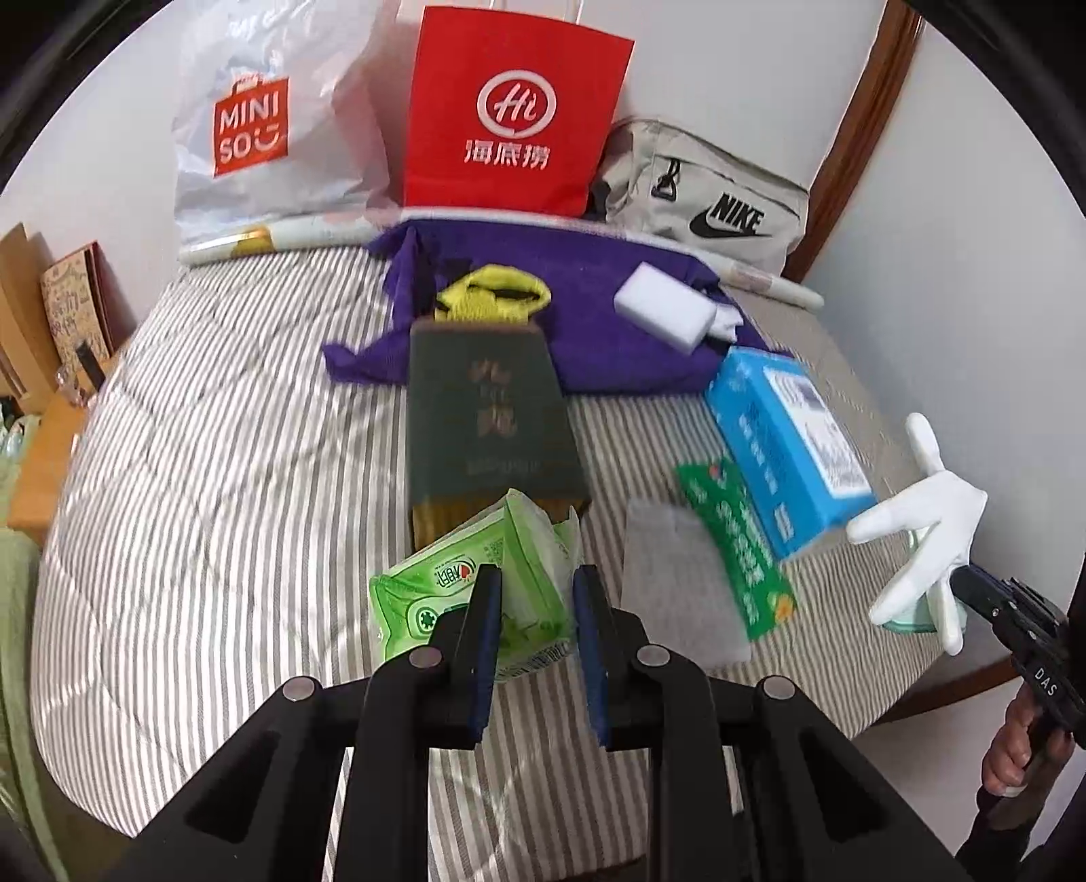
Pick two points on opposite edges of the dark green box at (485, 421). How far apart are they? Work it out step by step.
Real size ≈ 7.8 cm
Endpoints: (406, 438), (566, 405)
Size in the image = √((566 - 406)² + (438 - 405)²) = 163 px
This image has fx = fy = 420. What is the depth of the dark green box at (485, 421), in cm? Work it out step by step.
Distance from the camera = focal length × real size / size in the image = 420 × 7.8 / 163 = 20.1 cm
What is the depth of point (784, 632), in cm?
22.9
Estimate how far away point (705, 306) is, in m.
0.317
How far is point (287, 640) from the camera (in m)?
0.168
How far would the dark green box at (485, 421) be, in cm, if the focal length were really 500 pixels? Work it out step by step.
Distance from the camera = focal length × real size / size in the image = 500 × 7.8 / 163 = 23.9 cm
